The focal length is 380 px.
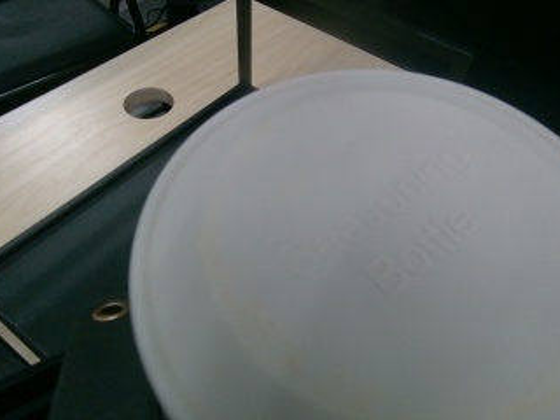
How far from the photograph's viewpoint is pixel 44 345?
252mm

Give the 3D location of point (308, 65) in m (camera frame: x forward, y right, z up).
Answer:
(0.452, 0.035, 0.173)

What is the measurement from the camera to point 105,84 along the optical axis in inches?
16.01

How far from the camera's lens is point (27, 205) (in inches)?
12.38

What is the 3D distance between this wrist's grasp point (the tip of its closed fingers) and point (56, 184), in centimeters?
29.7

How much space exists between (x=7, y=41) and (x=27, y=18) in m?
0.088

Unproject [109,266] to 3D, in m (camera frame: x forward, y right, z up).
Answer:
(0.287, -0.124, -0.042)

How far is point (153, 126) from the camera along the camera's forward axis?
1.222ft

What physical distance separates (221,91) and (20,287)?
25.4 cm

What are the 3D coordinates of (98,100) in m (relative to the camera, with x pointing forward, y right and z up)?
(0.391, -0.180, 0.109)

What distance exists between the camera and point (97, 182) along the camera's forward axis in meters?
0.326

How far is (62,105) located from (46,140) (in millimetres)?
49

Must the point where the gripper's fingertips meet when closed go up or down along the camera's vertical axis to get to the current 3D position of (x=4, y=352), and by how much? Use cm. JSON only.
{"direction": "down", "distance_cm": 8.1}

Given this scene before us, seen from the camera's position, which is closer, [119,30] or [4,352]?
[4,352]

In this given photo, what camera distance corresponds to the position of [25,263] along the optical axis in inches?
11.23

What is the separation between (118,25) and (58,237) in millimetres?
726

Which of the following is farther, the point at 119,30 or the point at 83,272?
the point at 119,30

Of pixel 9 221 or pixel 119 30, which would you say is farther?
pixel 119 30

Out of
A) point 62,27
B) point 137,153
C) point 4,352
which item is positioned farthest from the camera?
point 62,27

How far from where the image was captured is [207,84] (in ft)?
1.365

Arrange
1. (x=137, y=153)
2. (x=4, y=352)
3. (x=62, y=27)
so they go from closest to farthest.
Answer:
1. (x=4, y=352)
2. (x=137, y=153)
3. (x=62, y=27)

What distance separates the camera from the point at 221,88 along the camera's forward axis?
413 mm

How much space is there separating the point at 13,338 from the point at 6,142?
18.8cm

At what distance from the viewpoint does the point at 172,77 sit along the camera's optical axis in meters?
0.419

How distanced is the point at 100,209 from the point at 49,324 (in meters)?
0.095

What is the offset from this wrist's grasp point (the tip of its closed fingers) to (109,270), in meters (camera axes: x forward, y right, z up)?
(0.172, -0.141, -0.036)
